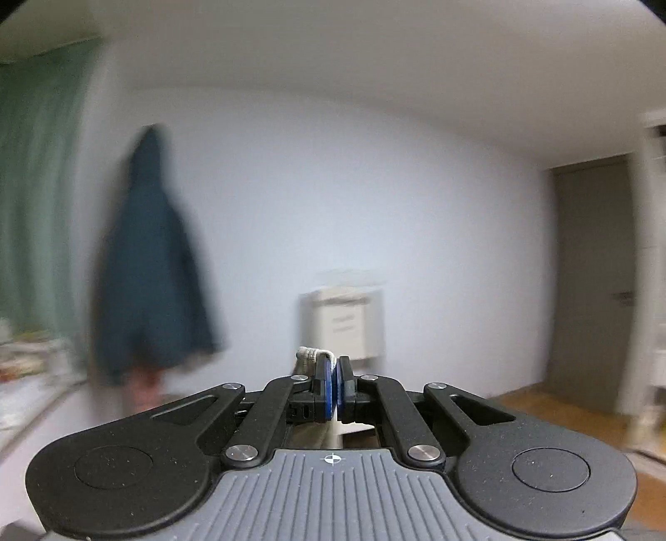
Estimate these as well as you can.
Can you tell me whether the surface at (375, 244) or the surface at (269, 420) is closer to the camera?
The surface at (269, 420)

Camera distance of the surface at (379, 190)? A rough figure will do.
5 feet

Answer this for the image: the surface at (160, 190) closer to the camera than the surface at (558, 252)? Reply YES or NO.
YES

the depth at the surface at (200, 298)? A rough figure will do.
4 feet

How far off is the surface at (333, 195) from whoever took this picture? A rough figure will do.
5 feet

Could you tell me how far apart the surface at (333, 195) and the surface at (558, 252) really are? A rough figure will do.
6 feet

